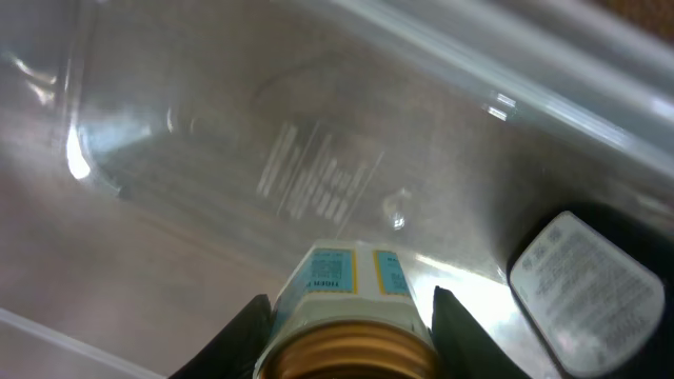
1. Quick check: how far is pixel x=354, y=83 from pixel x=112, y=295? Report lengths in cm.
Somewhere around 17.4 cm.
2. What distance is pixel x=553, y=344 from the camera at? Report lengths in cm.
About 11.1 cm.
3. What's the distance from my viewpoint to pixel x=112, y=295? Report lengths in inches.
Approximately 7.4 in.
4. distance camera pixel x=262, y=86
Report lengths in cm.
Somewhere near 13.7 cm.
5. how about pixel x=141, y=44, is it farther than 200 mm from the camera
no
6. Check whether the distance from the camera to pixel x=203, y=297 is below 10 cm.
no
